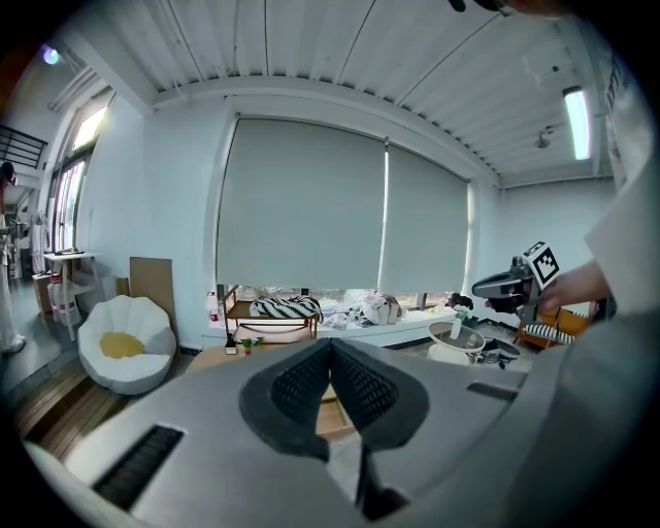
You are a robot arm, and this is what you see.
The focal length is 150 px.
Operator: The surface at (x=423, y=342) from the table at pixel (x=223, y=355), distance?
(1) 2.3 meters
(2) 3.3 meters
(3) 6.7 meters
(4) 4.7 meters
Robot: 1
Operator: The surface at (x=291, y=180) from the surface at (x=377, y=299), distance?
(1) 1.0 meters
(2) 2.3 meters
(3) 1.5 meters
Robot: 3
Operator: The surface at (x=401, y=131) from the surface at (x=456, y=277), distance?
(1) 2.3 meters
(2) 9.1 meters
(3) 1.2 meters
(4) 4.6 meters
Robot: 1
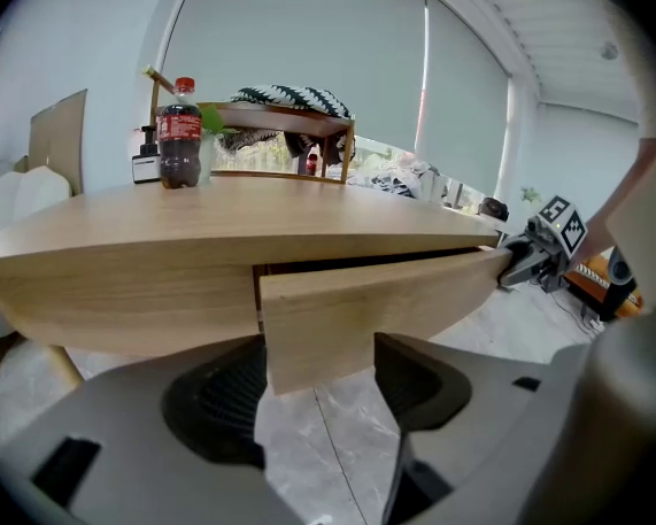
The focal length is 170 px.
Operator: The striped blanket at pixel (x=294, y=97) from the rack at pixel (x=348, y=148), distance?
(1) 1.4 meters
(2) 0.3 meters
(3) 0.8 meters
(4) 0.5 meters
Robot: 2
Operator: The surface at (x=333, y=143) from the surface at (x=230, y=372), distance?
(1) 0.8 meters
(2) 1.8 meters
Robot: 1
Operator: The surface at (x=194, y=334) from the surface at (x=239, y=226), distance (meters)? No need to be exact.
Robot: 0.1 meters
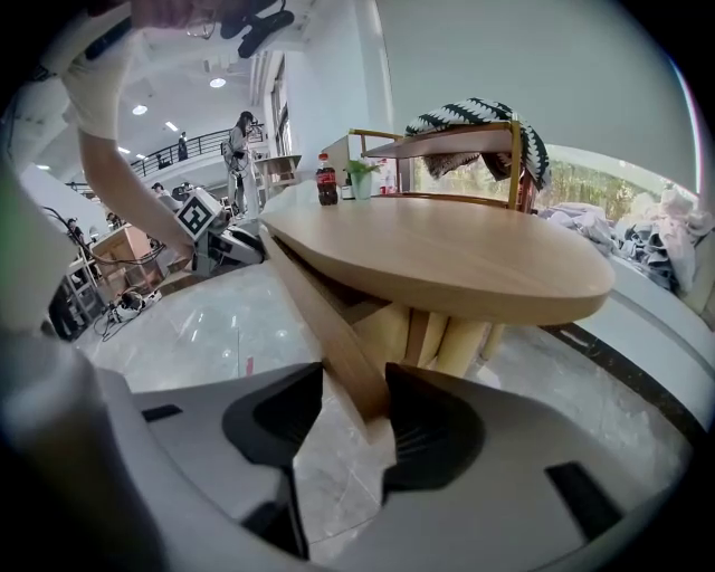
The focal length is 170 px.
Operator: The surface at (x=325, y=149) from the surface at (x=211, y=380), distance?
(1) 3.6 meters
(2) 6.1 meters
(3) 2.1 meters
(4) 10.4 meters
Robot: 3
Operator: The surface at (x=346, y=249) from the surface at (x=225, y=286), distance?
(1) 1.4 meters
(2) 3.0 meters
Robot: 1
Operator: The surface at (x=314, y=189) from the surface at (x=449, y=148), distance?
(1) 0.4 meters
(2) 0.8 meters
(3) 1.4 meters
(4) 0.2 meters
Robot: 3
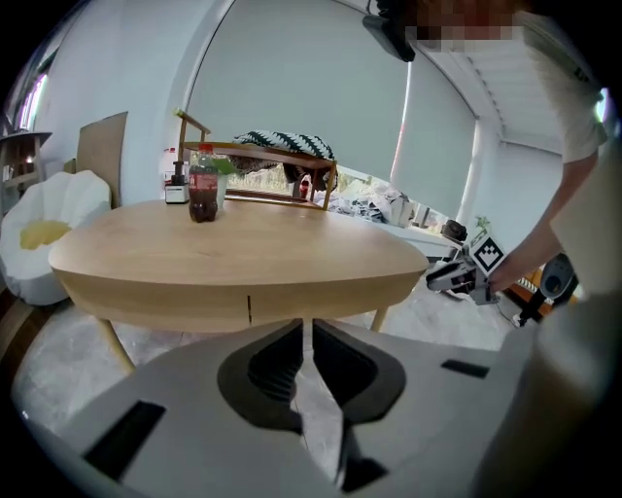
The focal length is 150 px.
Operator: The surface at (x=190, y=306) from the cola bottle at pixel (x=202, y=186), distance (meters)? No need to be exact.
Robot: 0.2 meters
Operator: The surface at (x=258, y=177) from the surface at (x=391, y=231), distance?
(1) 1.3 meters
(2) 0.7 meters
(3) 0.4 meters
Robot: 1
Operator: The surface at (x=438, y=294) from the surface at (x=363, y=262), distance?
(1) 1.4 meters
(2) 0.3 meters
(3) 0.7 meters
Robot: 1
